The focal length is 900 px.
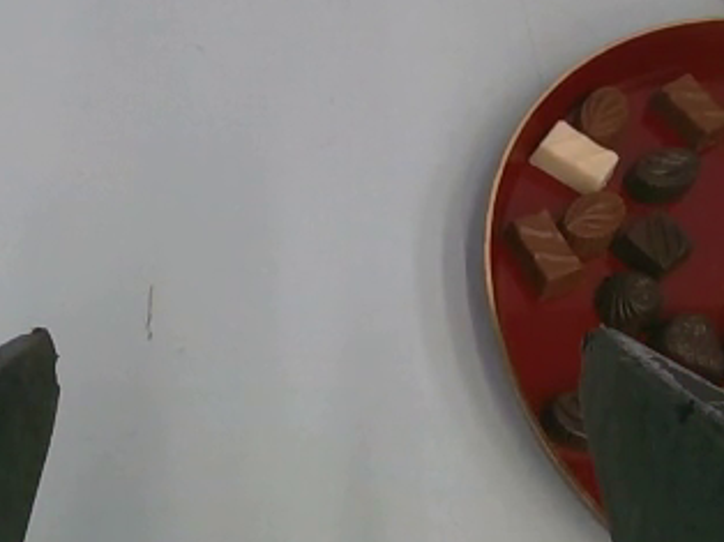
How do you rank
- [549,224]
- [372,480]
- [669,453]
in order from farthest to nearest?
[549,224]
[372,480]
[669,453]

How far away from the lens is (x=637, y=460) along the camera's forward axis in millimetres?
125

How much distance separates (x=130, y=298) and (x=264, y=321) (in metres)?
0.059

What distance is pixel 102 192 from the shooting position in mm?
407

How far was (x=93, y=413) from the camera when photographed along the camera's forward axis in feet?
1.184

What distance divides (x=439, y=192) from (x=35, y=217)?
0.185m

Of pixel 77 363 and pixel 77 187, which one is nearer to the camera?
pixel 77 363

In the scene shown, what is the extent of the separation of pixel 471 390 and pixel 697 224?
0.138m

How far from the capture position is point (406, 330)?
39.0 cm

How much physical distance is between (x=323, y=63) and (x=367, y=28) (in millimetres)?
33

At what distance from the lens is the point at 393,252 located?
0.406 meters

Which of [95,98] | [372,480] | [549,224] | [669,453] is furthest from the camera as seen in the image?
[95,98]

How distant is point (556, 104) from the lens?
43.1 centimetres

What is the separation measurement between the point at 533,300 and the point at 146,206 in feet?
0.584

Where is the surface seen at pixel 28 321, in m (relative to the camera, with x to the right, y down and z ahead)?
(-0.141, 0.021, 0.376)

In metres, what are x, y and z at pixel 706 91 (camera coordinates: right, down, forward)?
(0.175, -0.092, 0.461)

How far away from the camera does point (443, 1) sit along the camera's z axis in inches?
18.83

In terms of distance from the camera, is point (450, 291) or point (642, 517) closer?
point (642, 517)

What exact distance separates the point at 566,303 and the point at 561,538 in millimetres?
100

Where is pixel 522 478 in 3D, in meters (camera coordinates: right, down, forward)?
(0.064, 0.083, 0.365)

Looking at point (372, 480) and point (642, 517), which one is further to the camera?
point (372, 480)

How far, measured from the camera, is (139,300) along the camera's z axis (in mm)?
385

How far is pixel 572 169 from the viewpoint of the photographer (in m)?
0.417
